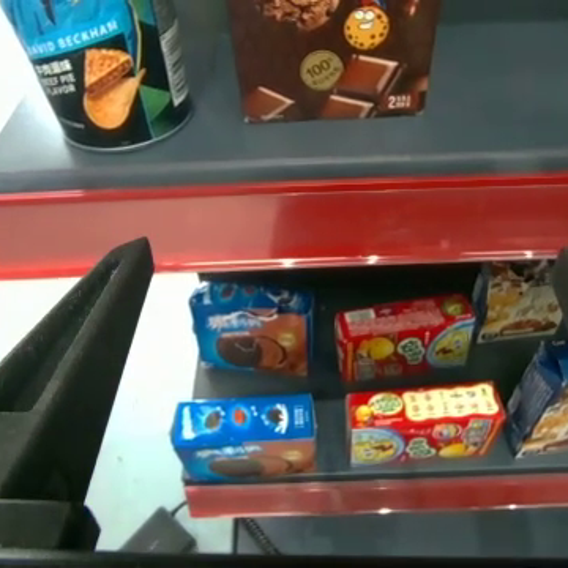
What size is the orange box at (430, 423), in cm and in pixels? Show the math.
Real size ≈ 15.3 cm
Opposite edges: (351, 430), (503, 417)
Size in the image = √((503 − 351)² + (430 − 417)²) = 153 px
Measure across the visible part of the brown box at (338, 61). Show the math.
Real size ≈ 8.7 cm
Opposite edges: (237, 61), (429, 61)
Size in the image = 429 − 237 = 192 px
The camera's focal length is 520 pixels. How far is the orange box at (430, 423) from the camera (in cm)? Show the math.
Distance = focal length × real size ÷ size in the image = 520 × 15.3 ÷ 153 = 52.0 cm
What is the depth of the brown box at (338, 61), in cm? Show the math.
Distance = focal length × real size ÷ size in the image = 520 × 8.7 ÷ 192 = 23.6 cm
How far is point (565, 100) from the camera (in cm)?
26.1
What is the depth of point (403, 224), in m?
0.239
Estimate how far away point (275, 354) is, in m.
0.616
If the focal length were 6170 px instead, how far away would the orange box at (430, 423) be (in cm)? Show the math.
Distance = focal length × real size ÷ size in the image = 6170 × 15.3 ÷ 153 = 617.0 cm
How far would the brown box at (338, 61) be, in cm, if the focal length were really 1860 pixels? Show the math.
Distance = focal length × real size ÷ size in the image = 1860 × 8.7 ÷ 192 = 84.3 cm
